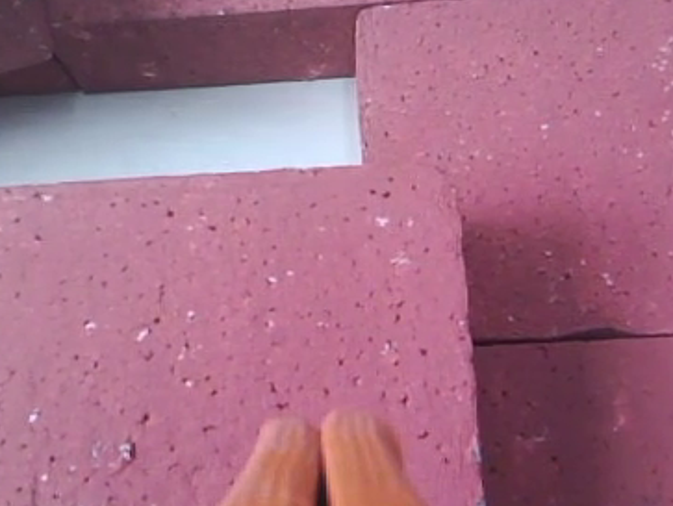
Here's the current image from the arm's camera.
| the surface at [419, 319] distance from viewpoint (mm) | 224 |
| estimated depth of the surface at [282, 345] (mm) | 225 |
| camera depth of the surface at [182, 69] (mm) | 348 |
| lens-to-surface at [15, 306] distance (mm) | 235 |
| line length the surface at [282, 345] to the surface at [15, 306] (mm) | 70 |
